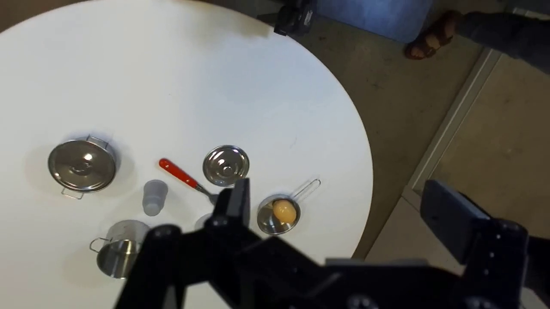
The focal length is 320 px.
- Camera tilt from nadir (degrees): 28 degrees
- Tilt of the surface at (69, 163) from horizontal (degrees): 4 degrees
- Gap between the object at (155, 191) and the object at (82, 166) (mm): 61 mm
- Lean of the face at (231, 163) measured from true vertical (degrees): 81 degrees
